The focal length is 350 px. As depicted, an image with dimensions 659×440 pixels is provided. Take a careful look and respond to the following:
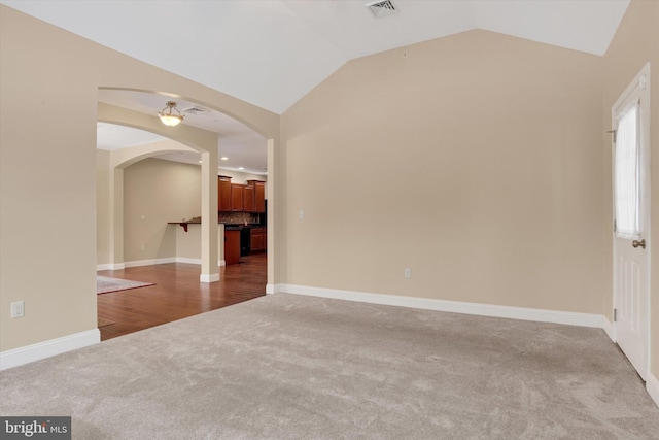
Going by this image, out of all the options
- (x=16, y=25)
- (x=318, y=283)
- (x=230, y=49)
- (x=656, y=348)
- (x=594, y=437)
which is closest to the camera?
(x=594, y=437)

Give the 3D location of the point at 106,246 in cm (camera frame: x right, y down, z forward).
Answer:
(-524, 63, 820)

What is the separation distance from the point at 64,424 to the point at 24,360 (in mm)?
1235

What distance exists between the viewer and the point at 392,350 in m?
3.02

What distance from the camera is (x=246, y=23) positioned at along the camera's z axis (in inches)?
147

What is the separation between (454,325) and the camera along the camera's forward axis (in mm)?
3754

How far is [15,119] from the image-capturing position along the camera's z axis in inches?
107

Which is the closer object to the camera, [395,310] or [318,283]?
[395,310]

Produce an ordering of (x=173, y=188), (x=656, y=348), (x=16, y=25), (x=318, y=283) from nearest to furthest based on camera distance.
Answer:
(x=656, y=348)
(x=16, y=25)
(x=318, y=283)
(x=173, y=188)

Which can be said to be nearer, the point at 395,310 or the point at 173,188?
the point at 395,310

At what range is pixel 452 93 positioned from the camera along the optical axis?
4.28 metres

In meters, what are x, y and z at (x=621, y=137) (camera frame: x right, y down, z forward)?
(2.51, -0.71, 3.00)

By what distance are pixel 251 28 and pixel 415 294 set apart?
369cm

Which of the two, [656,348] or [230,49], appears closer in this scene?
[656,348]

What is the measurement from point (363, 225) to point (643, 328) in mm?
3030

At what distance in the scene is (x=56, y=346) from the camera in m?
2.93

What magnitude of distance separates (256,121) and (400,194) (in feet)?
7.53

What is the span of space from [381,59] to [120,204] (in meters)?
6.82

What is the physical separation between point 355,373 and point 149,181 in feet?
27.3

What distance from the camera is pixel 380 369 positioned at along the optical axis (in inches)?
104

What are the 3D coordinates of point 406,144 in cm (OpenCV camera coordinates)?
(100, -98, 457)

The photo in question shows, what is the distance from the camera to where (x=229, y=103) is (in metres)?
4.56

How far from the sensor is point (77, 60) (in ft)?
10.0
